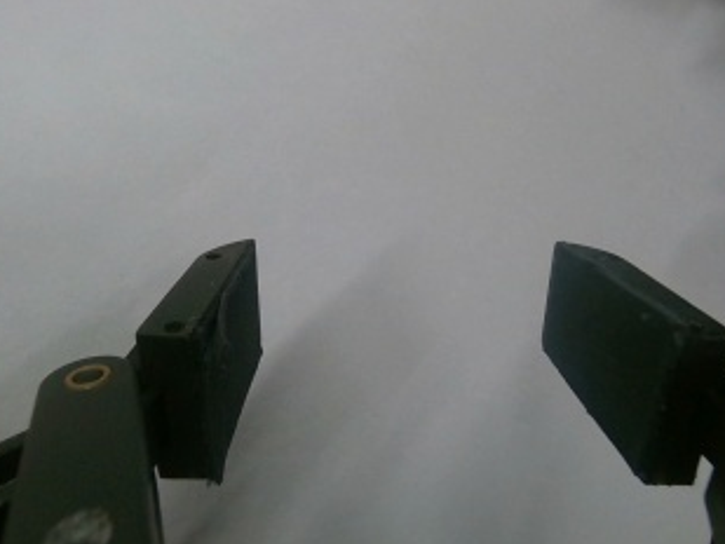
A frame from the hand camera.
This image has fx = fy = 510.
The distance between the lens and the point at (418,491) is 124 mm.
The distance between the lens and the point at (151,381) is 68 mm.
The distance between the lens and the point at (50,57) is 163 mm.
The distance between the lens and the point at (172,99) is 166 mm.
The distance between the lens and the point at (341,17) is 207 mm.
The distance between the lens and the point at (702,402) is 70 mm.
